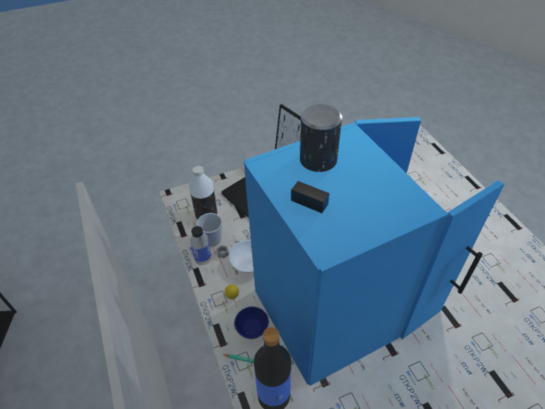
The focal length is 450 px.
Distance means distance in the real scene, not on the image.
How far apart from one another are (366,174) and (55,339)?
6.207 feet

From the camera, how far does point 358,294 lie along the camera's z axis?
0.843 metres

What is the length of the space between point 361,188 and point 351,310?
0.239 m

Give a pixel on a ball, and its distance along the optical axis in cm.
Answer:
(232, 291), 120.2 cm

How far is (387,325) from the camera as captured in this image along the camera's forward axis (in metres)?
1.040

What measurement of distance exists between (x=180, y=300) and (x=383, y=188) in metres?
1.671

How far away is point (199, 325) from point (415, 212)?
5.306ft

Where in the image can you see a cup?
(209, 225)

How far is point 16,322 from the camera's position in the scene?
7.283 ft

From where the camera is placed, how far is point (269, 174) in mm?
871

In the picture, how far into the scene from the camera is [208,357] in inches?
81.82

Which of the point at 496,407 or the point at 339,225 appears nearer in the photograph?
the point at 339,225

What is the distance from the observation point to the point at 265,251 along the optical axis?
990 millimetres

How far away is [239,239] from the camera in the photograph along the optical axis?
4.491 ft

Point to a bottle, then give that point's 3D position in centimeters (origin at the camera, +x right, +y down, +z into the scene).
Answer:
(272,371), at (0.1, 32.6, 88.4)

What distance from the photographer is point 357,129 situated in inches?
37.80

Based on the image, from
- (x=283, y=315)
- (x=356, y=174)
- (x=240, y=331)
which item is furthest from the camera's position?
(x=240, y=331)

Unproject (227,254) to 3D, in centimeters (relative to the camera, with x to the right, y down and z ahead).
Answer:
(-13.0, 14.5, 132.3)

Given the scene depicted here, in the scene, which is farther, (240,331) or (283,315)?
(240,331)

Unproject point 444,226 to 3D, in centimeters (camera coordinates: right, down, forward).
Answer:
(31.3, 4.0, 82.1)
